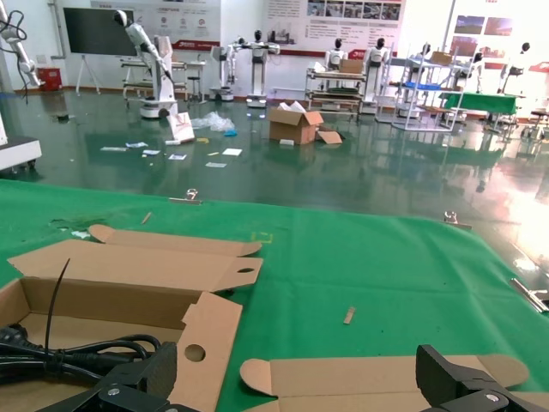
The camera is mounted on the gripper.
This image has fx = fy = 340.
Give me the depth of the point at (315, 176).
127 in.
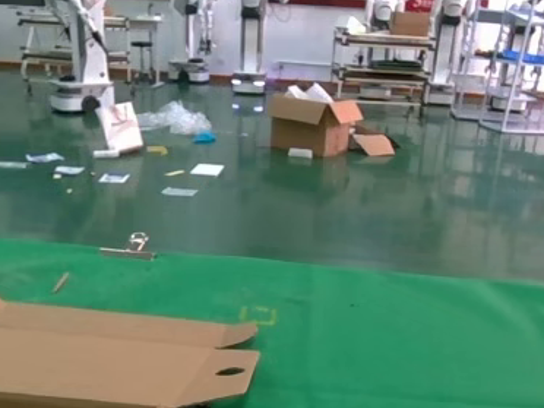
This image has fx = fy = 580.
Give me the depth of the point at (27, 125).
184 in.
